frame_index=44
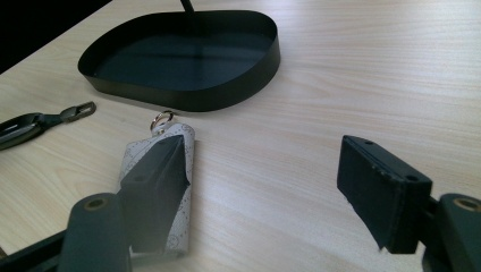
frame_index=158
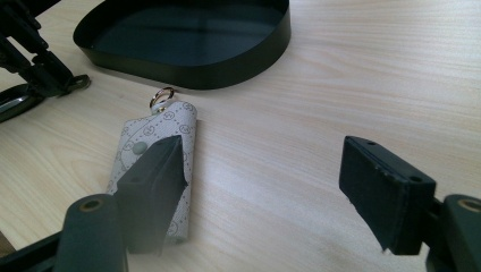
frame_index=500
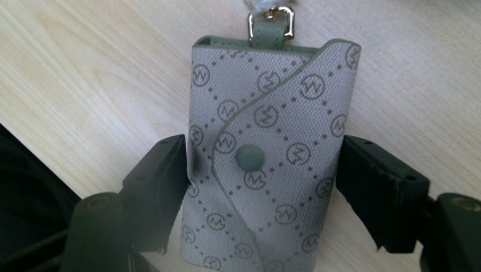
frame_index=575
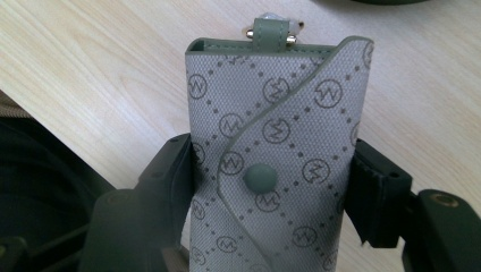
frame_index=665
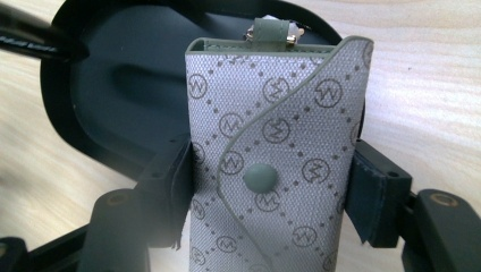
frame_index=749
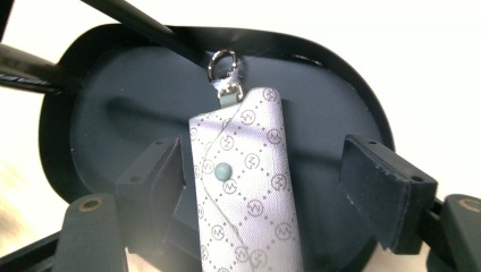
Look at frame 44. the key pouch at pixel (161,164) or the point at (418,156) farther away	The point at (418,156).
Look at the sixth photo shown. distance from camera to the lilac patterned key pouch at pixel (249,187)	4.5 inches.
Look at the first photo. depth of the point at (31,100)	14.7 inches.
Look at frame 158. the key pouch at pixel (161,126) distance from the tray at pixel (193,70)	2.5 inches.
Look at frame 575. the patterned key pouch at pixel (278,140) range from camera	2.9 inches.
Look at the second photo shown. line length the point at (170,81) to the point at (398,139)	8.0 inches.
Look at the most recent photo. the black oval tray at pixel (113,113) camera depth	9.1 inches.
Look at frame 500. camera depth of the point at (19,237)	7.9 inches.
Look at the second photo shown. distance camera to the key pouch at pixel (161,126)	7.3 inches.
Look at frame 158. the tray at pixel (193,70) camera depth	8.6 inches.
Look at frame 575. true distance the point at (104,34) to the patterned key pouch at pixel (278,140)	5.6 inches.
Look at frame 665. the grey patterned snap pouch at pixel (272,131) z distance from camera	2.9 inches.
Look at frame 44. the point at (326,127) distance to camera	8.0 inches.
